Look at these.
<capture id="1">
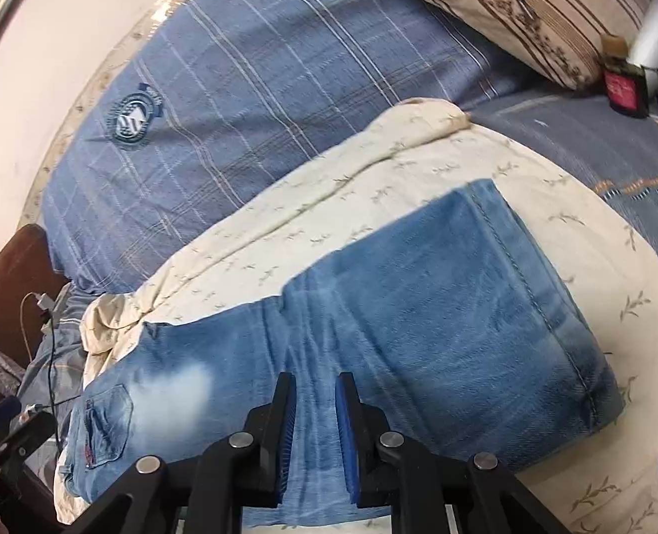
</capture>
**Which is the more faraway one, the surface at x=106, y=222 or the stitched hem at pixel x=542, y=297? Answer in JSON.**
{"value": "surface at x=106, y=222"}

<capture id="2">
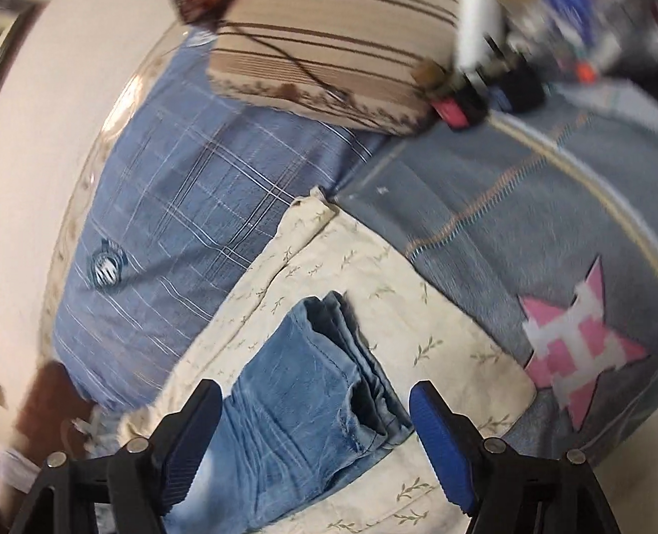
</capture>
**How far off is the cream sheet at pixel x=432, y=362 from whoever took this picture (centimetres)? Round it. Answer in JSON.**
{"value_cm": 20}

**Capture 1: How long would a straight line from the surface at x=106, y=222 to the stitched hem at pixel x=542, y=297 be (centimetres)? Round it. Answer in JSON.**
{"value_cm": 76}

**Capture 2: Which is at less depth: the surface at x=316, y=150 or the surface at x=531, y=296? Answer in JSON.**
{"value": "surface at x=531, y=296"}

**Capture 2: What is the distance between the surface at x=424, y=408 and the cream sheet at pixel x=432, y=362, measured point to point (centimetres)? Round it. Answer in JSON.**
{"value_cm": 12}

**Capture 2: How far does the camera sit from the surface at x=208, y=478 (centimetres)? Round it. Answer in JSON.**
{"value_cm": 31}

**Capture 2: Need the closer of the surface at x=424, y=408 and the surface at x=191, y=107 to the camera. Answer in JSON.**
{"value": "surface at x=424, y=408"}

